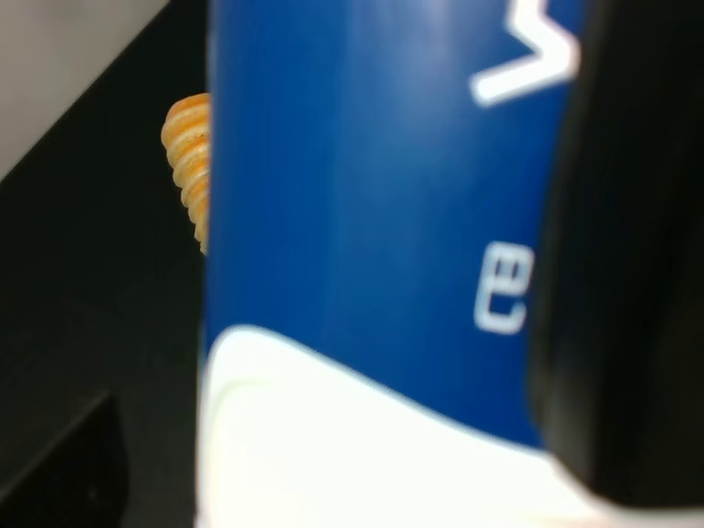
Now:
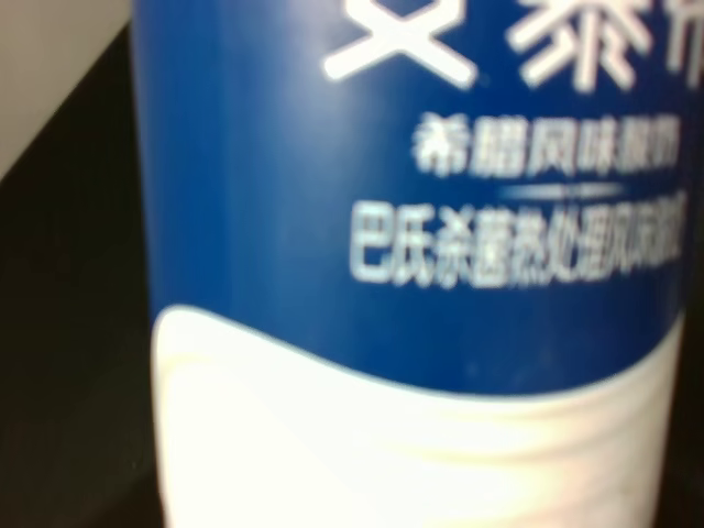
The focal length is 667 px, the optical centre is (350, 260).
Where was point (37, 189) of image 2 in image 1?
[30, 192]
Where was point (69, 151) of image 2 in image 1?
[61, 160]
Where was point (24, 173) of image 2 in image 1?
[19, 177]
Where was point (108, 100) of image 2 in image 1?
[99, 119]
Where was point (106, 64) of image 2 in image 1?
[99, 88]
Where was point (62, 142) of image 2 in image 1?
[55, 152]
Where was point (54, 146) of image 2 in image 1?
[48, 156]
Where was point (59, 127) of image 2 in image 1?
[54, 139]
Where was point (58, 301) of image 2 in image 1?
[43, 289]
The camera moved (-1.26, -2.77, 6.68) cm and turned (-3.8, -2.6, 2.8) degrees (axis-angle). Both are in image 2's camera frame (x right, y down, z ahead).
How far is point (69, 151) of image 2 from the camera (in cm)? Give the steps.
In image 1: (61, 160)
Lens distortion: small
Corrected for the turn = (61, 160) rotated by (3.8, 2.6, -2.8) degrees = (88, 130)
Parallax in y = 130 - 151 = -21 px
Pixels from centre = 130 - 260 = -130 px
Depth = (focal length * move down - pixels from centre * move ahead) / parallax = (667 * (-2.77) - (-130) * 6.68) / (-21) = (-1847.59 - (-868.4)) / (-21) = -979.19 / (-21) = 46.6 cm
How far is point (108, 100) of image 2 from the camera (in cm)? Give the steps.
In image 1: (99, 119)
Lens distortion: small
Corrected for the turn = (99, 119) rotated by (3.8, 2.6, -2.8) degrees = (122, 87)
Parallax in x = 122 - 108 = 14 px
Pixels from centre = 122 - 350 = -228 px
Depth = (focal length * move right - pixels from centre * move ahead) / parallax = (667 * (-1.26) - (-228) * 6.68) / 14 = (-840.42 - (-1523.04)) / 14 = 682.62 / 14 = 48.8 cm
